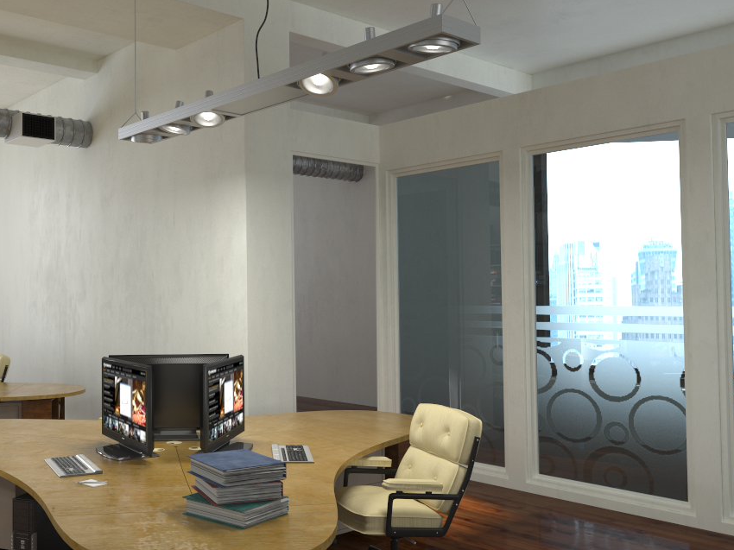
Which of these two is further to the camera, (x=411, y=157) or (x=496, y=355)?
(x=411, y=157)

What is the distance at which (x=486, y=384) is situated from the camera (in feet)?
23.8

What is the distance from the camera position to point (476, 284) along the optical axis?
733cm

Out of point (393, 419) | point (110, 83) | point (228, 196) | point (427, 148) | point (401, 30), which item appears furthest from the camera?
point (110, 83)

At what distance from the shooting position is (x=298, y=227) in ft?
42.6

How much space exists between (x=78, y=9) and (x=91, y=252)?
3173 millimetres

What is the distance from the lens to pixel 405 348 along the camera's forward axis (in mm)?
7860

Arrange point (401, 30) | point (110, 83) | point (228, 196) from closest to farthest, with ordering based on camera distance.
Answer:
point (401, 30), point (228, 196), point (110, 83)

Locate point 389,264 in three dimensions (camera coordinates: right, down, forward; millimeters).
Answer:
(214, -105, 7930)

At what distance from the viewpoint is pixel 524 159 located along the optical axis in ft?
22.9

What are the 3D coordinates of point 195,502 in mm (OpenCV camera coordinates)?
(-724, 971, 3194)

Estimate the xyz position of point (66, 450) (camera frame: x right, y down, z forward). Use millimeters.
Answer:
(-1824, 1079, 4442)

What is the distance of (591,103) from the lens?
6.57 meters

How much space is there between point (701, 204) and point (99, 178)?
5.90m

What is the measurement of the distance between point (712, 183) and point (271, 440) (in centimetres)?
362

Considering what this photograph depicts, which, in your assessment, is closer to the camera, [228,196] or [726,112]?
[726,112]

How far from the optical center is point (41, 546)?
14.8 ft

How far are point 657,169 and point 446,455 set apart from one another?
3.09 m

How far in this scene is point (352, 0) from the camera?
727cm

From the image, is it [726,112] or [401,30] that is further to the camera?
[726,112]

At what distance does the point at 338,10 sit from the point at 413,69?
137 cm

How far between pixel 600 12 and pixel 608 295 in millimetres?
3176

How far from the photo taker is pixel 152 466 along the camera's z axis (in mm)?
4084
